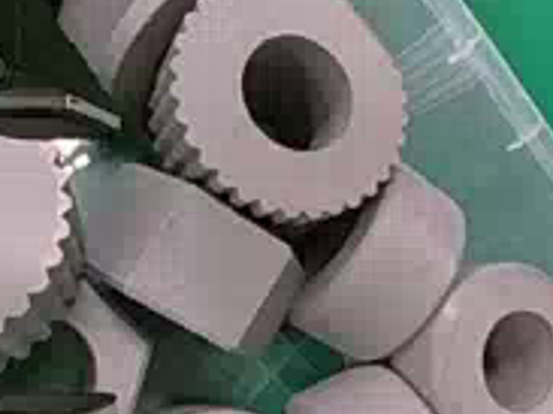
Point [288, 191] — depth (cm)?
approx. 27.2 cm

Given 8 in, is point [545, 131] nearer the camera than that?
no

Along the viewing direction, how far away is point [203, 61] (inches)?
approx. 10.5 in

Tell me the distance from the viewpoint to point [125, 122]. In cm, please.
approx. 30.8 cm

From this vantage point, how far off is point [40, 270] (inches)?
approx. 9.1 in

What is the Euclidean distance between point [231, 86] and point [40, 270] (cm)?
approx. 9.9 cm

